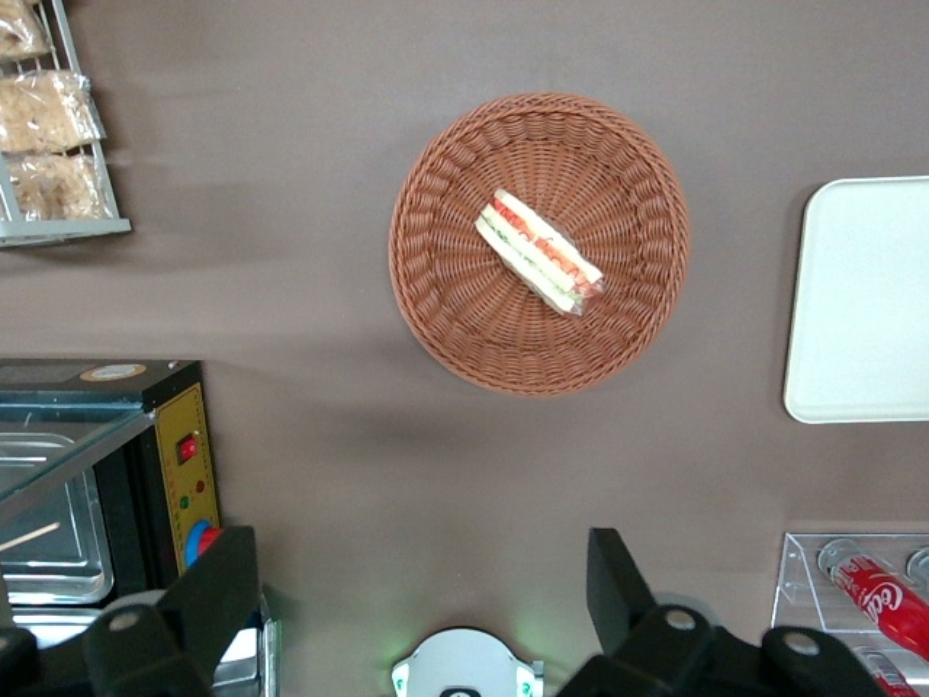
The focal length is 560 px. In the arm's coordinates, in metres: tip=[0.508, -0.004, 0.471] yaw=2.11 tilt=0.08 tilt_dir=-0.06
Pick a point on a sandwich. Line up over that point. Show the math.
Sandwich: at (537, 254)
Where the gripper would land: (474, 305)
Offset right in the picture ≈ 0.060 m
Offset up in the picture ≈ 0.058 m
Picture right, in the arm's axes = (cos(yaw), sin(yaw)) = (cos(2.11), sin(2.11)) = (-0.513, 0.858)
Picture up, in the arm's axes = (-sin(yaw), cos(yaw)) = (-0.858, -0.513)
Move = offset right · picture right + offset up · picture up = 0.060 · (-0.513, 0.858) + 0.058 · (-0.858, -0.513) = (-0.081, 0.022) m
Goal = tip + move = (0.508, -0.004) + (-0.081, 0.022) = (0.427, 0.018) m
Distance to move = √((-0.081)² + 0.022²) = 0.084 m
Lined up before moving (within 0.02 m)? 0.084 ≥ 0.02, so no
